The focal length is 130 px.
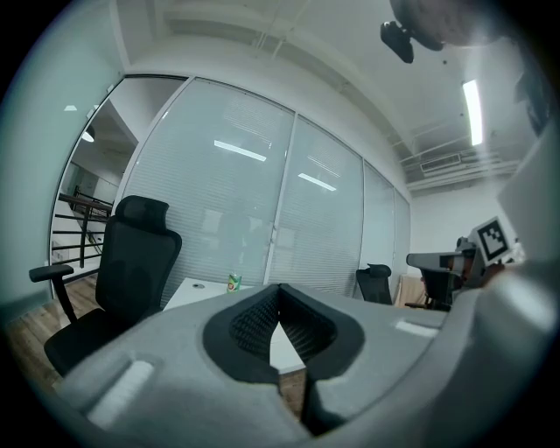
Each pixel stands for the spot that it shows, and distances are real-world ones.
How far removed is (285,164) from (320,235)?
27.00 inches

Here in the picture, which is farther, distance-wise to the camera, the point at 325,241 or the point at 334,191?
the point at 334,191

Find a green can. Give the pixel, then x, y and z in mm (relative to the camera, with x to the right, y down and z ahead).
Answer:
(234, 283), at (-234, 309, 608)

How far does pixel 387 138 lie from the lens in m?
2.20

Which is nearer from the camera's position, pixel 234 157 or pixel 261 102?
pixel 234 157

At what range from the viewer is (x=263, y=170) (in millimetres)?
961

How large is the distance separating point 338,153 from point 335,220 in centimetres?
79.7

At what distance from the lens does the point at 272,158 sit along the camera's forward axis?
99.7 cm

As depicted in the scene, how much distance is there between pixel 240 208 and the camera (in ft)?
2.86

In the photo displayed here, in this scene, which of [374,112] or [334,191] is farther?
[374,112]

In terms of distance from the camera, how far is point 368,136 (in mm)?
1806

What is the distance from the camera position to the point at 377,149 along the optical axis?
1.89m

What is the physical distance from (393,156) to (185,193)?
3750mm

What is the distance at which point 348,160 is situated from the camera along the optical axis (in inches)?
56.07

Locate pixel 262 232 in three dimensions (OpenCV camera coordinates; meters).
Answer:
(-0.132, 0.076, 0.924)

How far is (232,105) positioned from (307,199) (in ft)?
3.46

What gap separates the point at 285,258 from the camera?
3.210 ft

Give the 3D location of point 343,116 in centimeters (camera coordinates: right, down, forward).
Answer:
(92.5, -154.9, 153.5)
